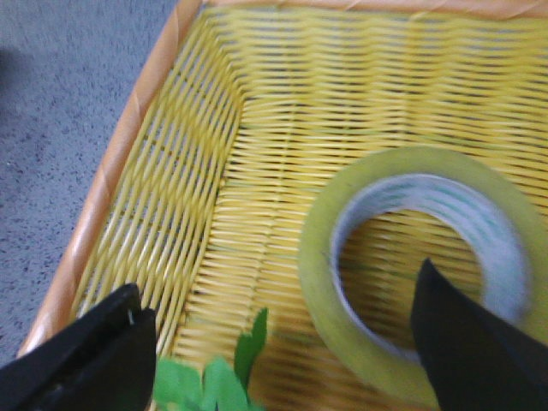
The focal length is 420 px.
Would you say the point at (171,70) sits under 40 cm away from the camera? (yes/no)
yes
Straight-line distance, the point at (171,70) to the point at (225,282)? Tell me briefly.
Around 12.5 cm, point to point.
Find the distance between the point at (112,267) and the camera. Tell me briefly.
About 21.4 cm from the camera.
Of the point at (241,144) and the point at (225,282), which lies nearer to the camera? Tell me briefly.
The nearer one is the point at (225,282).
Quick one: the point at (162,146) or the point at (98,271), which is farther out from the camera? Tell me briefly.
The point at (162,146) is the farther one.
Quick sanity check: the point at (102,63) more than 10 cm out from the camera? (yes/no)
yes
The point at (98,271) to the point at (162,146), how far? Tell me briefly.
Close to 7.7 cm.
